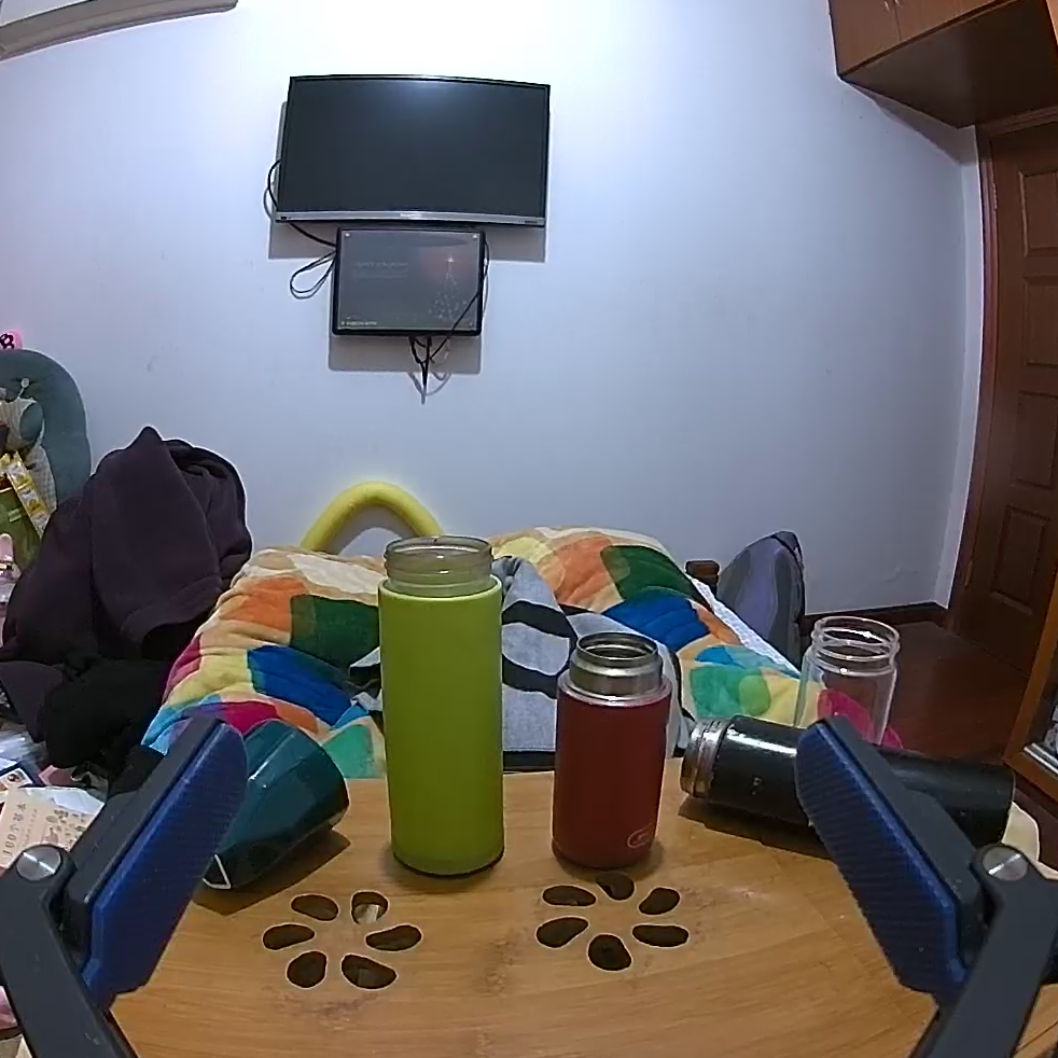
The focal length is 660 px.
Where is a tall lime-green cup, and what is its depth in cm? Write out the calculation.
Location: (442, 598)
Edge pixels: (384, 706), (500, 705)
Span in pixels = sqrt((500 - 384)^2 + (706 - 705)^2) = 116 px
True span: about 5.8 cm
Distance from the camera = focal length * true span / span in pixels = 660 * 5.8 / 116 = 33.0 cm
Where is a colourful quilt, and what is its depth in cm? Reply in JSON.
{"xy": [280, 646], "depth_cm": 80.4}
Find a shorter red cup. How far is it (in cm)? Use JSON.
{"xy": [615, 695], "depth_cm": 31.9}
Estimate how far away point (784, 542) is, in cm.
189.9
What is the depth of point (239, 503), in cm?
108.8
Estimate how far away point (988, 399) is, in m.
2.036
